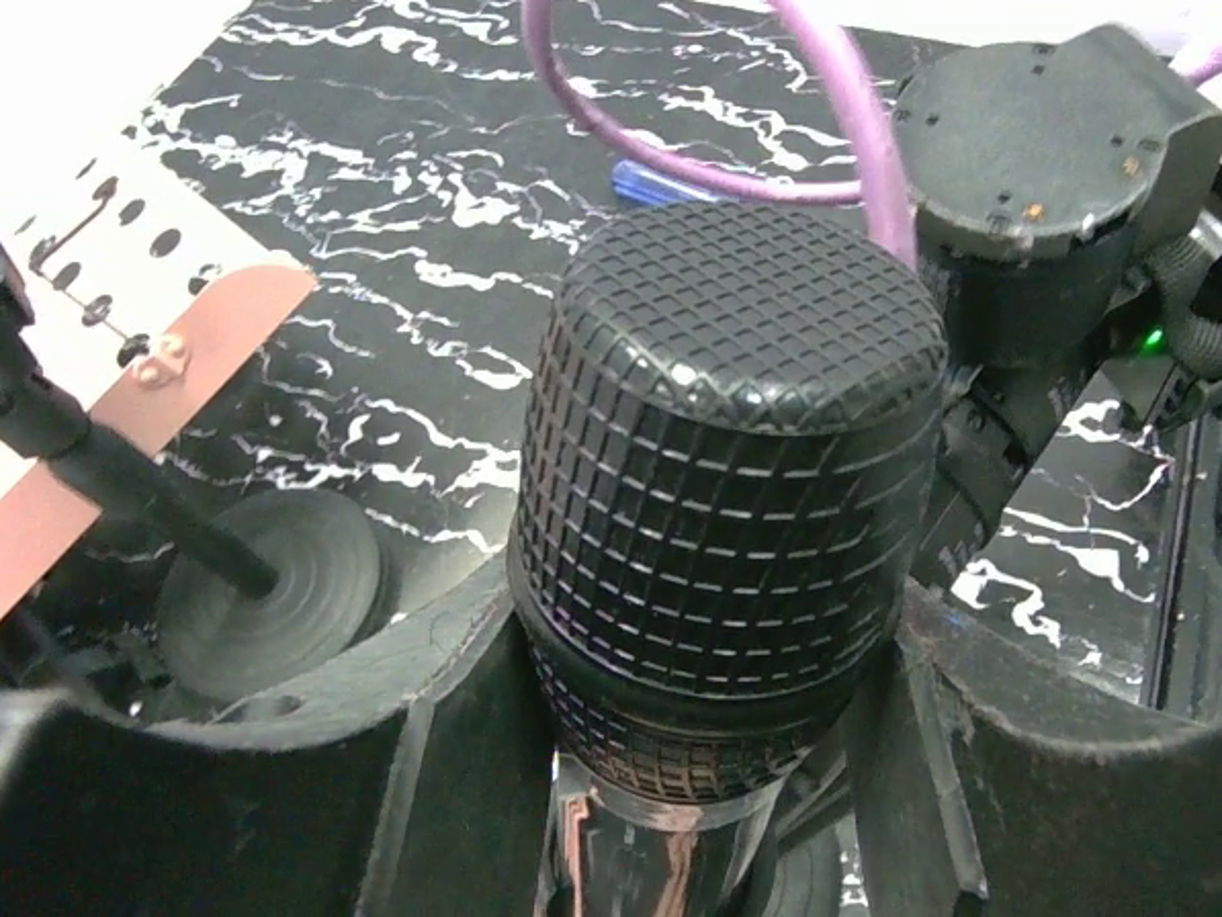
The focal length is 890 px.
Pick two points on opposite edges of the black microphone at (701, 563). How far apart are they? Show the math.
Real size ≈ 4.1 cm
Opposite edges: (512, 537), (899, 592)
Apparent size = √((899 - 512)² + (592 - 537)²) = 391 px
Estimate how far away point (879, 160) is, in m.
0.135
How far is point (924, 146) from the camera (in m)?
0.185
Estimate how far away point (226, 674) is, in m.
0.383
